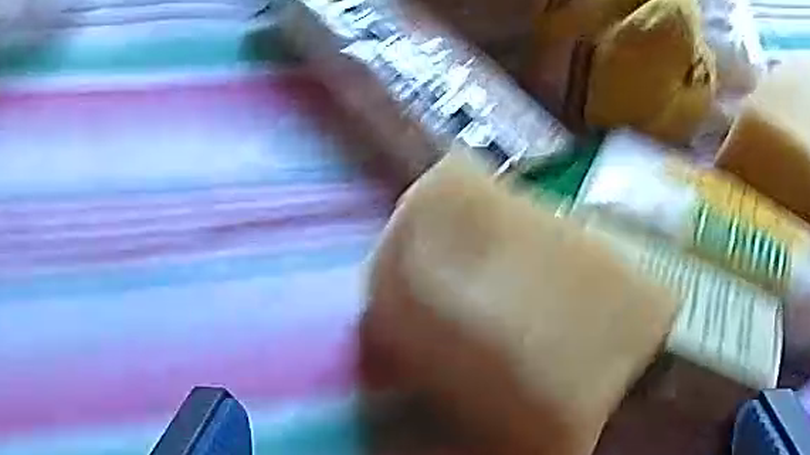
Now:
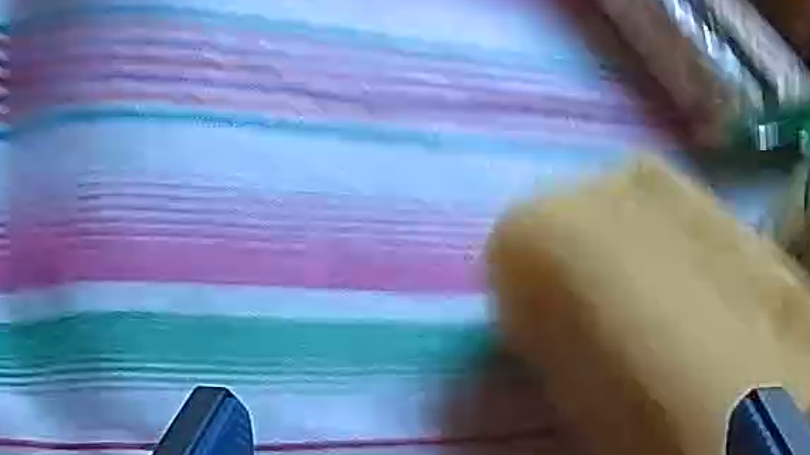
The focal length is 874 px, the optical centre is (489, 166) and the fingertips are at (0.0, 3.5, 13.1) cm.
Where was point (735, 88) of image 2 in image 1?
[474, 163]
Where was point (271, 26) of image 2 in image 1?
[31, 190]
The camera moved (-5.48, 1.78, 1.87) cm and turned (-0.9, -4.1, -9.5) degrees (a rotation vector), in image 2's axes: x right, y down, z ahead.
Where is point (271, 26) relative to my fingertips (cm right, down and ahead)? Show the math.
Same point in image 1: (31, 190)
Lens distortion: too large to triangulate
Depth ≈ 20.2 cm
Right of the camera ≈ -5.2 cm
Down from the camera ≈ -3.3 cm
From the fingertips = (right, down, depth) - fingertips = (-5.2, -3.3, 20.2) - (0.0, 3.5, 13.1) = (-5.2, -6.8, 7.1) cm
Between the fingers? no
